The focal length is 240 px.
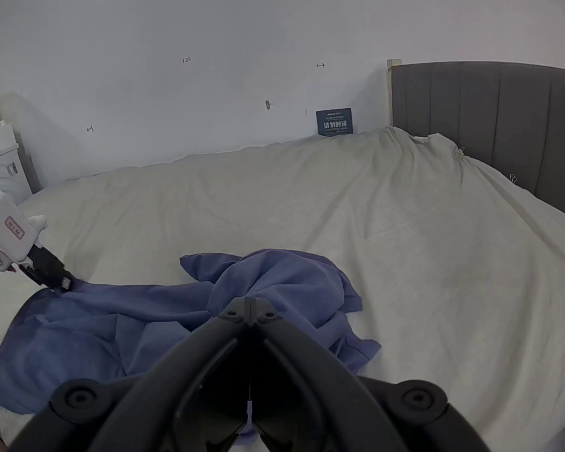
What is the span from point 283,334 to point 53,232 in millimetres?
792

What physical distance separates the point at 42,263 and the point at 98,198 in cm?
50.2

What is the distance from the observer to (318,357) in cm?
6.9

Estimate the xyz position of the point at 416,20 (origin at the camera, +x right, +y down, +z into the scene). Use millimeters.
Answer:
(743, -1003, 828)

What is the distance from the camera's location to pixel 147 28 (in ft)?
2.46

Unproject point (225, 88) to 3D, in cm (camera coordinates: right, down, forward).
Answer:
(-24.9, -62.1, 96.3)

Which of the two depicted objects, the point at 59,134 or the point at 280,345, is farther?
the point at 59,134

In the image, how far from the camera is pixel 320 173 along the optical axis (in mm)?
643

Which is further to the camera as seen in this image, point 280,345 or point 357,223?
point 357,223

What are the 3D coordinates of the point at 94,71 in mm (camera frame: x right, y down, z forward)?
(-952, -769, 807)

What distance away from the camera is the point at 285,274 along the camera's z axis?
234 mm

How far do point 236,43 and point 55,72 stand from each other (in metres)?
1.08

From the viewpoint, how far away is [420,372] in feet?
0.66

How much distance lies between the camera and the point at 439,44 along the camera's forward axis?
2.930ft

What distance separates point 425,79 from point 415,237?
0.66 metres

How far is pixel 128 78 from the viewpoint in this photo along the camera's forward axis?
868 mm

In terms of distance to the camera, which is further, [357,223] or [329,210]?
[329,210]

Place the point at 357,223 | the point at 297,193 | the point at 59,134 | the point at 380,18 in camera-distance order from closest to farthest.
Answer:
the point at 357,223 < the point at 297,193 < the point at 380,18 < the point at 59,134

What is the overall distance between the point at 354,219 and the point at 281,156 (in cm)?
46.9

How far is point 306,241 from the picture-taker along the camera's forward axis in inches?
16.12

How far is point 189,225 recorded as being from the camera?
487 millimetres

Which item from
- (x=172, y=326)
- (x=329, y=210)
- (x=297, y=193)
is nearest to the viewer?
(x=172, y=326)

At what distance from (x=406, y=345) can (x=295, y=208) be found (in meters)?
0.34
